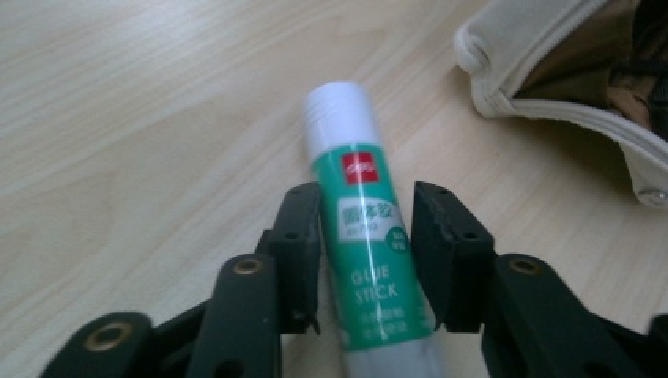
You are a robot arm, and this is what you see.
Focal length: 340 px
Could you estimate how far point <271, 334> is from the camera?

5.3cm

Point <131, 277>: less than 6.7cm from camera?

nope

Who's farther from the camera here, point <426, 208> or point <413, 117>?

point <413, 117>

